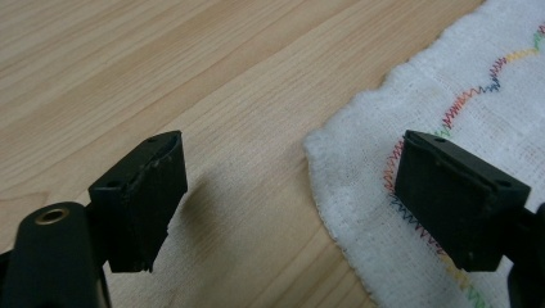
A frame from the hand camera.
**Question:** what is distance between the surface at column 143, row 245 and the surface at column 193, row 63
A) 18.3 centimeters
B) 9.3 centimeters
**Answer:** B

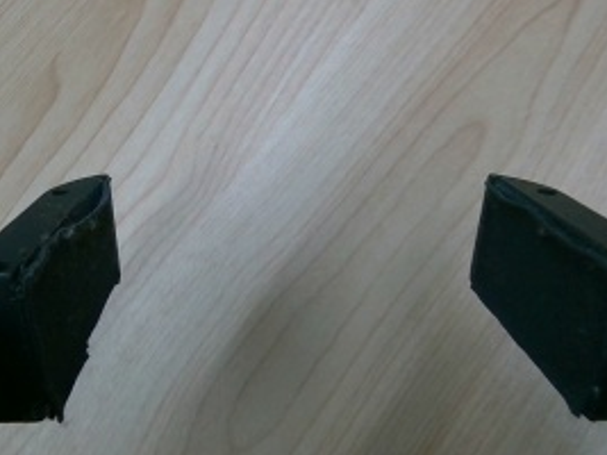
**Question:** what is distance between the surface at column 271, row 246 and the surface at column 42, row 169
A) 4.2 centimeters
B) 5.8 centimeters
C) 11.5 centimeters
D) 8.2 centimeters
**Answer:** D

